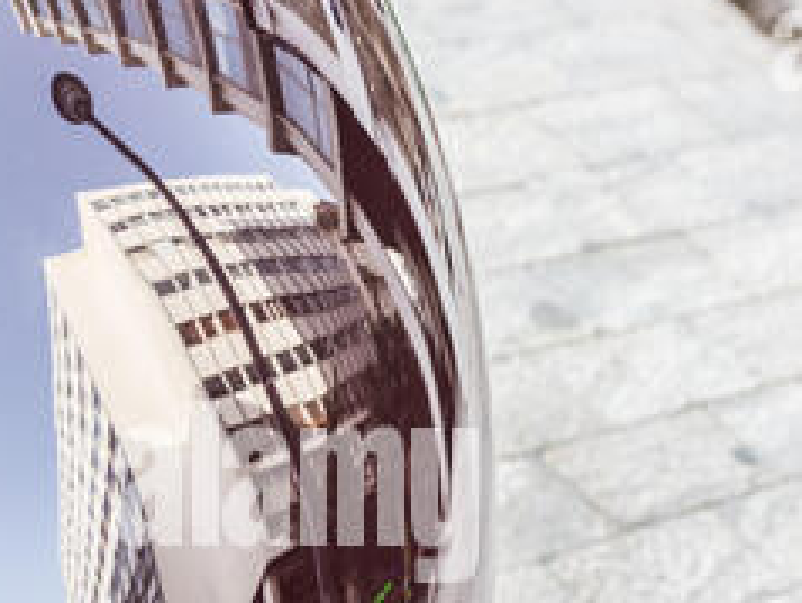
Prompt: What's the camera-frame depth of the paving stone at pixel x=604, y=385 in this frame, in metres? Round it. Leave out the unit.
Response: 4.66

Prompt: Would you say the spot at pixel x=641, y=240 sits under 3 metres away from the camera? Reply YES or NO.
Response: NO

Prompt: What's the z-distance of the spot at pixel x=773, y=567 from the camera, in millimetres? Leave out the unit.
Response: 4292

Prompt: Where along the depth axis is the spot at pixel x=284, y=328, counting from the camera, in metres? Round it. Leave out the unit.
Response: 1.89

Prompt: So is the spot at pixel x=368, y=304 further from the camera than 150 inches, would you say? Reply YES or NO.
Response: NO

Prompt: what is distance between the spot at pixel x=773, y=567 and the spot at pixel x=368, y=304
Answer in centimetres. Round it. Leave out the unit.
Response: 241

